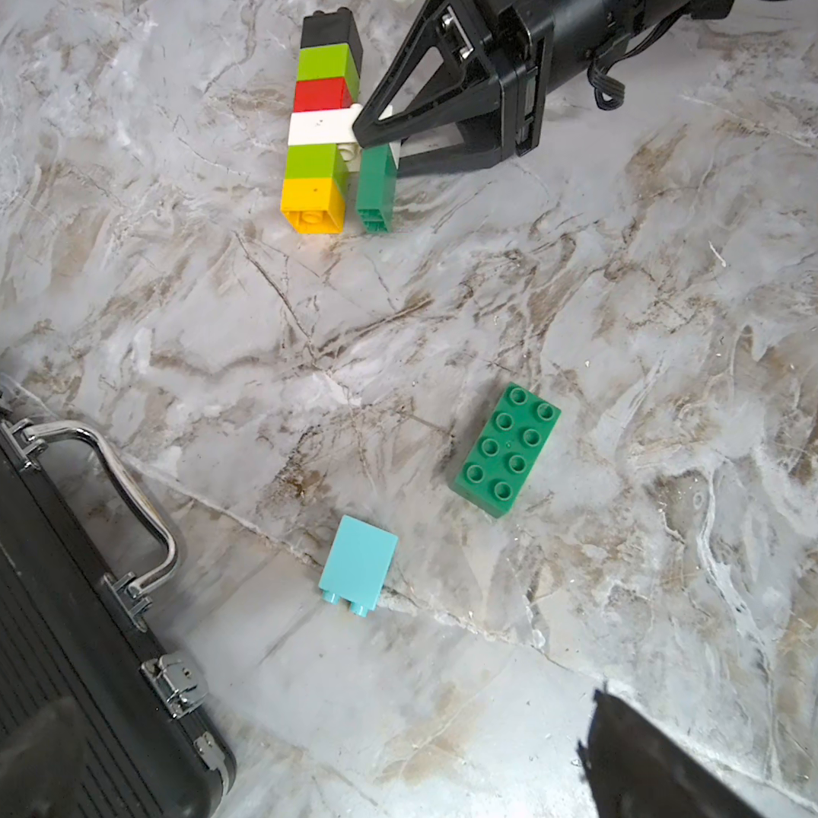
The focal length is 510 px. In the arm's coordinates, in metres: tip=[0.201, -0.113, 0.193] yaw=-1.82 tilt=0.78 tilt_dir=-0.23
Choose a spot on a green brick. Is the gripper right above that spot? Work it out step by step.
Green brick: at (506, 449)
Going straight down, the gripper lands at: (340, 651)
Error right in the picture ≈ 0.091 m
Error up in the picture ≈ 0.096 m
Picture right, in the arm's axes = (cos(yaw), sin(yaw)) = (cos(-1.82), sin(-1.82)) = (-0.247, -0.969)
Picture up, in the arm's axes = (-sin(yaw), cos(yaw)) = (0.969, -0.247)
Move = error right · picture right + error up · picture up = 0.091 · (-0.247, -0.969) + 0.096 · (0.969, -0.247) = (0.071, -0.112) m
Goal = tip + move = (0.201, -0.113) + (0.071, -0.112) = (0.272, -0.225) m
Distance to move = √(0.071² + (-0.112)²) = 0.133 m
Lined up (within 0.02 m)? 0.133 ≥ 0.02, so no
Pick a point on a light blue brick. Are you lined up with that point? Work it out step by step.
Light blue brick: at (359, 560)
Going straight down, the gripper lands at: (340, 651)
Error right in the picture ≈ 0.010 m
Error up in the picture ≈ 0.043 m
Picture right, in the arm's axes = (cos(yaw), sin(yaw)) = (cos(-1.82), sin(-1.82)) = (-0.247, -0.969)
Picture up, in the arm's axes = (-sin(yaw), cos(yaw)) = (0.969, -0.247)
Move = error right · picture right + error up · picture up = 0.010 · (-0.247, -0.969) + 0.043 · (0.969, -0.247) = (0.039, -0.020) m
Goal = tip + move = (0.201, -0.113) + (0.039, -0.020) = (0.240, -0.133) m
Distance to move = √(0.039² + (-0.020)²) = 0.044 m
Lined up (within 0.02 m)? 0.044 ≥ 0.02, so no
